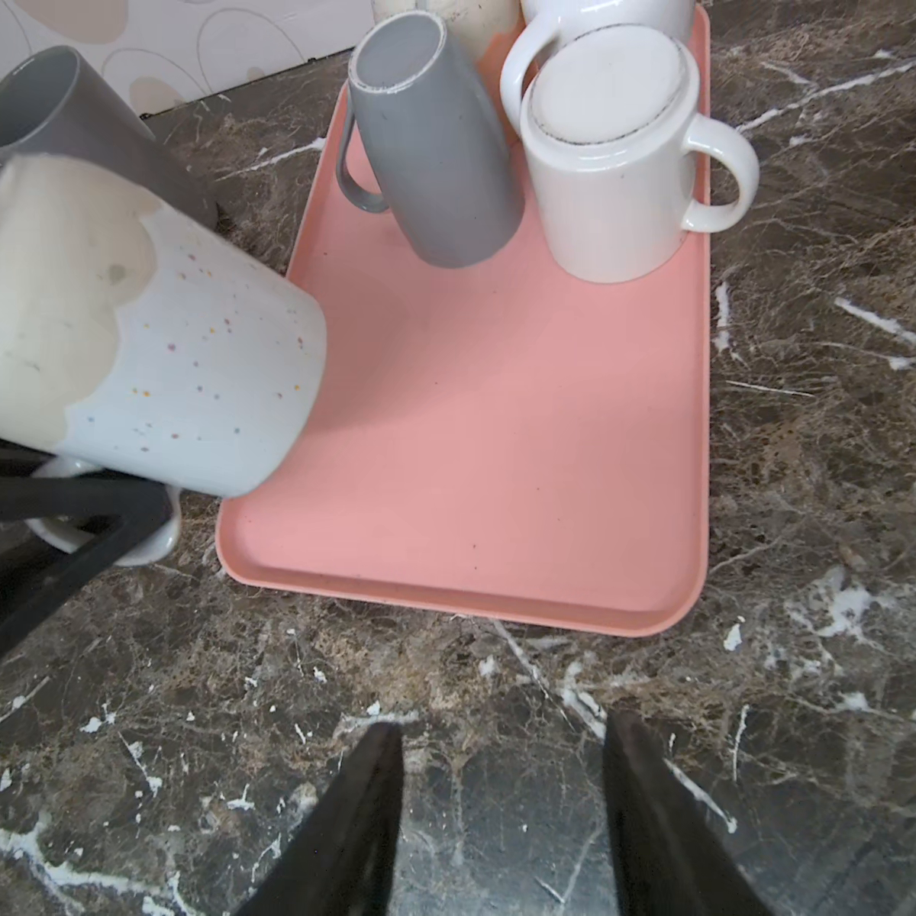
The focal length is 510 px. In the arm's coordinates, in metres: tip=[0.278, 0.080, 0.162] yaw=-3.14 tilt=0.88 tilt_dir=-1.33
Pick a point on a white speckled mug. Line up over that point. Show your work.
White speckled mug: at (119, 345)
Spot straight below the gripper: (591, 702)
Error right in the picture ≈ -0.114 m
Error up in the picture ≈ 0.096 m
Picture right, in the arm's axes = (cos(yaw), sin(yaw)) = (cos(-3.14), sin(-3.14)) = (-1.000, -0.002)
Picture up, in the arm's axes = (-sin(yaw), cos(yaw)) = (0.002, -1.000)
Move = error right × picture right + error up × picture up = -0.114 × (-1.000, -0.002) + 0.096 × (0.002, -1.000) = (0.114, -0.096) m
Target = tip + move = (0.278, 0.080) + (0.114, -0.096) = (0.392, -0.016) m
Distance to move = √(0.114² + (-0.096)²) = 0.149 m
Lined up before moving (within 0.02 m)? 0.149 ≥ 0.02, so no
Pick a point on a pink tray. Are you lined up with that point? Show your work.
Pink tray: at (491, 478)
Spot straight below the gripper: (591, 702)
Error right in the picture ≈ -0.047 m
Error up in the picture ≈ 0.102 m
Picture right, in the arm's axes = (cos(yaw), sin(yaw)) = (cos(-3.14), sin(-3.14)) = (-1.000, -0.002)
Picture up, in the arm's axes = (-sin(yaw), cos(yaw)) = (0.002, -1.000)
Move = error right × picture right + error up × picture up = -0.047 × (-1.000, -0.002) + 0.102 × (0.002, -1.000) = (0.047, -0.102) m
Target = tip + move = (0.278, 0.080) + (0.047, -0.102) = (0.325, -0.022) m
Distance to move = √(0.047² + (-0.102)²) = 0.112 m
Lined up (within 0.02 m)? 0.112 ≥ 0.02, so no
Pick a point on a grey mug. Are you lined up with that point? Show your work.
Grey mug: at (420, 106)
Spot straight below the gripper: (591, 702)
Error right in the picture ≈ -0.054 m
Error up in the picture ≈ 0.245 m
Picture right, in the arm's axes = (cos(yaw), sin(yaw)) = (cos(-3.14), sin(-3.14)) = (-1.000, -0.002)
Picture up, in the arm's axes = (-sin(yaw), cos(yaw)) = (0.002, -1.000)
Move = error right × picture right + error up × picture up = -0.054 × (-1.000, -0.002) + 0.245 × (0.002, -1.000) = (0.054, -0.245) m
Target = tip + move = (0.278, 0.080) + (0.054, -0.245) = (0.332, -0.165) m
Distance to move = √(0.054² + (-0.245)²) = 0.251 m
Lined up (within 0.02 m)? 0.251 ≥ 0.02, so no
